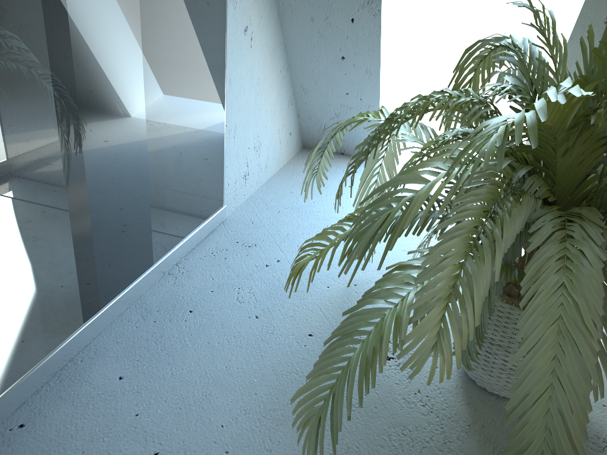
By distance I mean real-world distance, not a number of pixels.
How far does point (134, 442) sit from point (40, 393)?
267mm

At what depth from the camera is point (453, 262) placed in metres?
0.85

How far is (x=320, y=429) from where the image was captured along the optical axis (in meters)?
0.87

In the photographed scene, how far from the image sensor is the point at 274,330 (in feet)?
4.72

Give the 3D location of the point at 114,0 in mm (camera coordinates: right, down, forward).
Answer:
(-416, -501, 1159)

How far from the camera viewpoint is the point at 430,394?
4.15 feet

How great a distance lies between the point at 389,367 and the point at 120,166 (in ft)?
2.78

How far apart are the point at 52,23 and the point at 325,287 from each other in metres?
1.02

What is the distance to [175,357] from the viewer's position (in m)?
1.31

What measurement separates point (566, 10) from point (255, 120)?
4.15 ft

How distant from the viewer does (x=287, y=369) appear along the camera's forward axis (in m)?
1.30

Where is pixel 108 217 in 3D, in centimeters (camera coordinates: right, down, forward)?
(-48, -3, 130)

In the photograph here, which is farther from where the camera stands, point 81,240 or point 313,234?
point 313,234

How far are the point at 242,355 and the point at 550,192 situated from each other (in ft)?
2.66

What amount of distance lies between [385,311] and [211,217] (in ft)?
3.70

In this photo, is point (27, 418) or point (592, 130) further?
point (27, 418)

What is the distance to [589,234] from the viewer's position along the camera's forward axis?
2.88ft

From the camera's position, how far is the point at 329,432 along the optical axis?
44.8 inches

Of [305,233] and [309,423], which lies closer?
[309,423]

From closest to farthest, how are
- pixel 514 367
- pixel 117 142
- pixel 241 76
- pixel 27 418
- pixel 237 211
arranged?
pixel 27 418, pixel 514 367, pixel 117 142, pixel 241 76, pixel 237 211

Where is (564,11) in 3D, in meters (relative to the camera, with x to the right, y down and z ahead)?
(1.02, -0.84, 2.05)

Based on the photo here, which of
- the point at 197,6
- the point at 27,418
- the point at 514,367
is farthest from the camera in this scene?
the point at 197,6

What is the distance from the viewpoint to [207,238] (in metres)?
1.87
